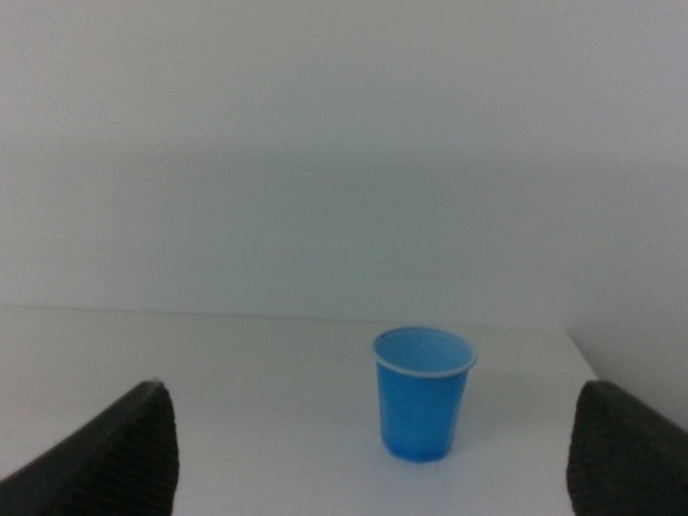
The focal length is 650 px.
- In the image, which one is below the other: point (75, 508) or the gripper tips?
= point (75, 508)
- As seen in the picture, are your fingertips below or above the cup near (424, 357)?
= below
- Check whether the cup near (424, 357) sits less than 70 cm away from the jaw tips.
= yes
